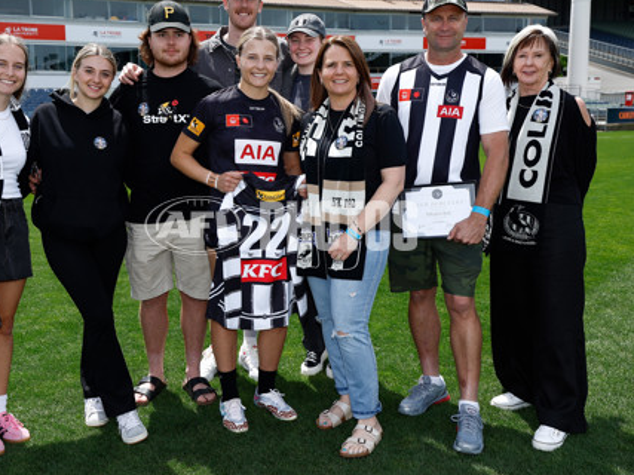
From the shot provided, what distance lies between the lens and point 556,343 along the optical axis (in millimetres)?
3217

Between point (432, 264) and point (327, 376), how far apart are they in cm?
113

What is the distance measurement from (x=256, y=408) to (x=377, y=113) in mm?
1791

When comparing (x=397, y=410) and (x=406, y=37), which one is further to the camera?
(x=406, y=37)

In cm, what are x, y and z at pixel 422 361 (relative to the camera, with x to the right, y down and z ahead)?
(60, 71, 368)

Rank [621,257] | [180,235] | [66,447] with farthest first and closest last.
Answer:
1. [621,257]
2. [180,235]
3. [66,447]

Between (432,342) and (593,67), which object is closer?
(432,342)

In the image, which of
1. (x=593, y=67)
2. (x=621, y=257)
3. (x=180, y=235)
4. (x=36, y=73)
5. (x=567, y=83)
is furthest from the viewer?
(x=593, y=67)

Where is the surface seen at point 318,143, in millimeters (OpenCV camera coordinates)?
(6, -450, 3008)

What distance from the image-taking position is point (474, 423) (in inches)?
125

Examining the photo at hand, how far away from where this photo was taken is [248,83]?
3.19 meters

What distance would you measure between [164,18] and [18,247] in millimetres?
1430

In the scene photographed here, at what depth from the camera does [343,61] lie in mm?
2931

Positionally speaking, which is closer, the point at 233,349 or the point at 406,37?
the point at 233,349

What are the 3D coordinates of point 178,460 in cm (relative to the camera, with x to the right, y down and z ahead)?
(-66, 106, 300)

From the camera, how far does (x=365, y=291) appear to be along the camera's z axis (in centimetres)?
305

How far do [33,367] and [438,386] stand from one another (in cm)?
260

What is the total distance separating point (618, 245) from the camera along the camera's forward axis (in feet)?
24.4

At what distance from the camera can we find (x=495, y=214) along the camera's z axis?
3.36 m

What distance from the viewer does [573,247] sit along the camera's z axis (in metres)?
3.15

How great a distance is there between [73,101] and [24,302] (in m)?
2.99

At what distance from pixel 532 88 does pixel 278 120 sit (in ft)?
4.17

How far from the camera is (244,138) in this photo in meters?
3.18
